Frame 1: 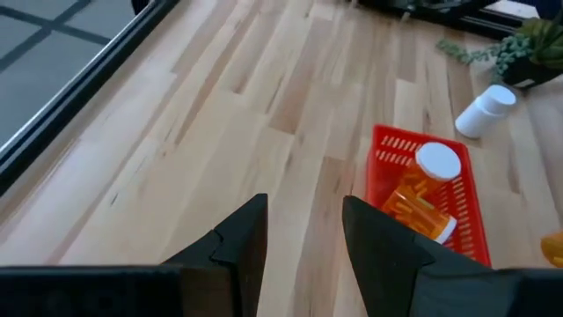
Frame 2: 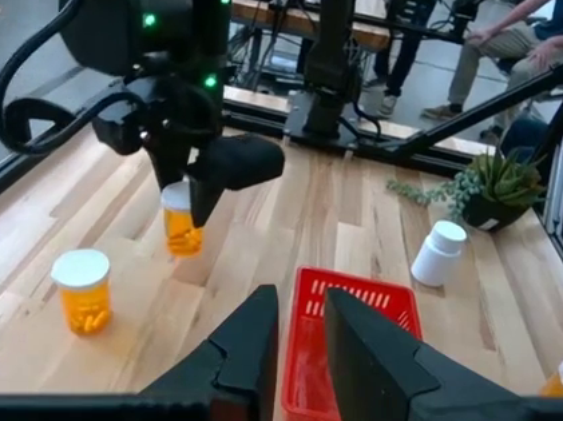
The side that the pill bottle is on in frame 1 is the right.
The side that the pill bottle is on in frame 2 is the left.
